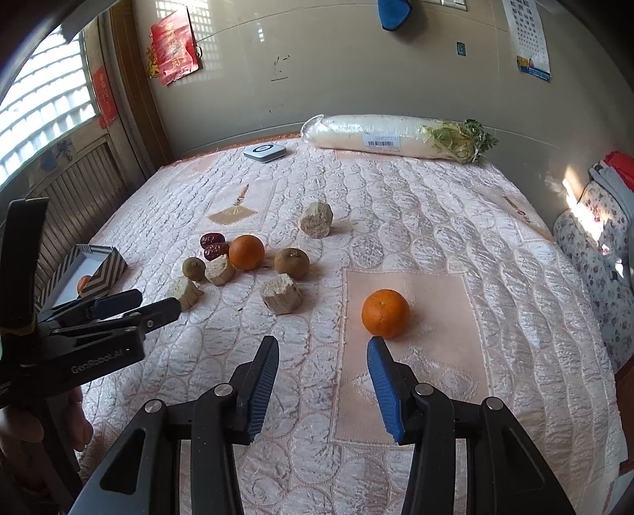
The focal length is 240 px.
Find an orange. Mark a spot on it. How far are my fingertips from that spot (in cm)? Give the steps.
Where the fingertips would meet: at (320, 348), depth: about 12.9 cm
Orange: at (386, 310), depth: about 14.7 cm
Forward = object depth - fingertip depth = 14.7 - 12.9 = 1.8 cm
Right of the fingertips: about 4.1 cm
Down from the fingertips: about -1.9 cm
Distance = sqrt(forward^2 + right^2 + down^2) = sqrt(1.8^2 + 4.1^2 + (-1.9)^2) = 4.9 cm
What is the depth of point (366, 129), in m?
0.331
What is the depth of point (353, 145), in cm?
36.5
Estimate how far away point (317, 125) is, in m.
0.370
